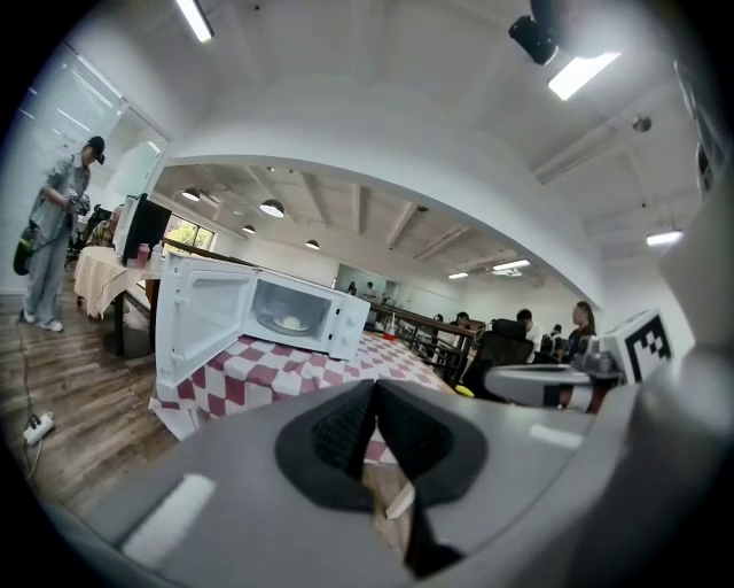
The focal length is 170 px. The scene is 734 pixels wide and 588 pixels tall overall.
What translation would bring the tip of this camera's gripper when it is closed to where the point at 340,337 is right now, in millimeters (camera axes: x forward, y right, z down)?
(559, -126, 120)

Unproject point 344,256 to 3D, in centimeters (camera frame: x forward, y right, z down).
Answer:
(495.0, -73.5, -107.3)

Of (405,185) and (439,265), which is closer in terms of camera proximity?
(405,185)

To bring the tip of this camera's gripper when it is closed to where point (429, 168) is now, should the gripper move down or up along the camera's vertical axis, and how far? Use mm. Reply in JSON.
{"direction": "up", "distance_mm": 1463}

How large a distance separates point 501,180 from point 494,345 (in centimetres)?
207.0

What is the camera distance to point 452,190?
1.67m

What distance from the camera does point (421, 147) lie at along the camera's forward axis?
5.383ft

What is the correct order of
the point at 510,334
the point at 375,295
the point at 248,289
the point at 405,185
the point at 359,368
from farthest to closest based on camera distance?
1. the point at 375,295
2. the point at 405,185
3. the point at 510,334
4. the point at 359,368
5. the point at 248,289

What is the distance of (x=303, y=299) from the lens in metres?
0.68

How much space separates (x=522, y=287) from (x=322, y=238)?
6.12m

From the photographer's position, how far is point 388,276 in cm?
503.2

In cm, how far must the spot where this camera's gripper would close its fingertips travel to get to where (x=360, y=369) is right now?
59.8

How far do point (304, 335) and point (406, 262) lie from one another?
4.74 metres

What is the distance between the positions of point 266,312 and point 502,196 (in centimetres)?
272.7

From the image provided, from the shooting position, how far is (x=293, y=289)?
0.67 metres

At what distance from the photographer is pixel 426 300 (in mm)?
5058

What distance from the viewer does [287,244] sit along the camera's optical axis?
4.74 m

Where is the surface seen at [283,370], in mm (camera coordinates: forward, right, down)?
(473, -263, 236)

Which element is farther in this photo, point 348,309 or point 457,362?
point 457,362

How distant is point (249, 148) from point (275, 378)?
8.219 feet

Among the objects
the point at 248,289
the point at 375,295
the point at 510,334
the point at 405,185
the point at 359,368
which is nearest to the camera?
the point at 248,289

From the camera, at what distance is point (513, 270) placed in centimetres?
397.7

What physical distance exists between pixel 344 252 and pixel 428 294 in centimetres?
279.9

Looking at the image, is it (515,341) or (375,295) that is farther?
(375,295)

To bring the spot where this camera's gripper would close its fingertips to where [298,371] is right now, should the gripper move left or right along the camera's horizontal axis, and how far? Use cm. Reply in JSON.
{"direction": "left", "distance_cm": 23.2}

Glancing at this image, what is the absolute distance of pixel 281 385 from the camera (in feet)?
1.33

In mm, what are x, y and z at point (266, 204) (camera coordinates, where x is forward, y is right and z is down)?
(2893, -2027, -1739)
